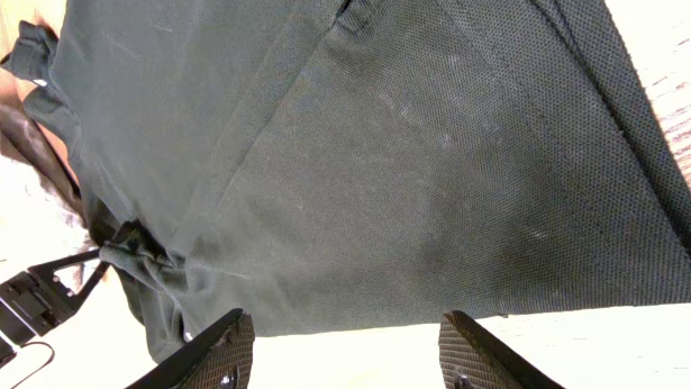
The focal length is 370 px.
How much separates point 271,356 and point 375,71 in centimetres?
26.7

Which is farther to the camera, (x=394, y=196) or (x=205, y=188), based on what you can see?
(x=205, y=188)

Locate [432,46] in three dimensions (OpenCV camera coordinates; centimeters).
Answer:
(2.9, -5.0, 12.3)

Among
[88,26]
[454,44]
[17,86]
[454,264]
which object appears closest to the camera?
[454,44]

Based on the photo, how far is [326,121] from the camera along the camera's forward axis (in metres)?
0.17

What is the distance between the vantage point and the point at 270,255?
0.815 feet

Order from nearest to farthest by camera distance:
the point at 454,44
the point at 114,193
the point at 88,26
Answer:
the point at 454,44
the point at 88,26
the point at 114,193

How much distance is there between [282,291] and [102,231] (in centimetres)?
38.7

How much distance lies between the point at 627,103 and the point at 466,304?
96mm

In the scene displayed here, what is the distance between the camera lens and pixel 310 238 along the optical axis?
8.30 inches

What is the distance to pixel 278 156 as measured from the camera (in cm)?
20.1

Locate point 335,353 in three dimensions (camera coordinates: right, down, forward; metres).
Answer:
(-0.007, 0.106, 0.242)

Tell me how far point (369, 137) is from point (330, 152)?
0.99 inches

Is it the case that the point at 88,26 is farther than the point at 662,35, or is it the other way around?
the point at 88,26

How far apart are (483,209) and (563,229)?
0.086 ft

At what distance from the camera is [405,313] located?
183mm

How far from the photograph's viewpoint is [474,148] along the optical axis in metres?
0.13

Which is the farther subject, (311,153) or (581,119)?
(311,153)

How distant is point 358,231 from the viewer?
18.2cm

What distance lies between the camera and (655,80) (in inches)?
3.60

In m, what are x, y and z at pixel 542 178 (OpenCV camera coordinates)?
(0.063, -0.005, 0.117)

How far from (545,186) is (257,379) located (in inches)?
13.42

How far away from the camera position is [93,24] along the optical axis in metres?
0.29
